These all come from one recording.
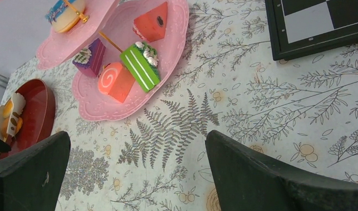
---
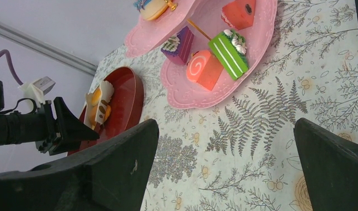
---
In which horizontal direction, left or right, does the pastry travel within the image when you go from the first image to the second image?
Right
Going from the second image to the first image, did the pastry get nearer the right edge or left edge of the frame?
Left edge
